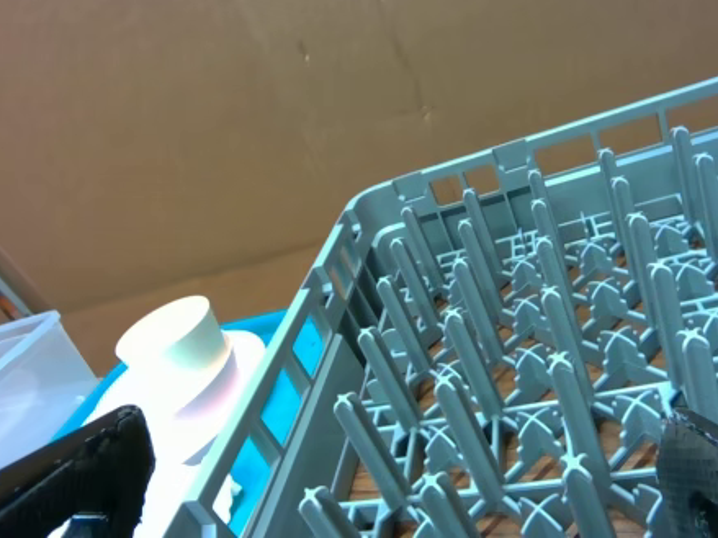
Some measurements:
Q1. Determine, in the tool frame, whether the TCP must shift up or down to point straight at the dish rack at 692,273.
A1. Down.

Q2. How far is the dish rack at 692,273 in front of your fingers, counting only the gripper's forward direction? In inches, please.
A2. Approximately 8.7 in.

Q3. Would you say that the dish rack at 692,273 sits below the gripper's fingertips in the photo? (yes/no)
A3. No.

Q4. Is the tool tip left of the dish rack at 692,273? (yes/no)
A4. Yes.

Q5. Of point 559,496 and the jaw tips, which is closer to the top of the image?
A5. The jaw tips.

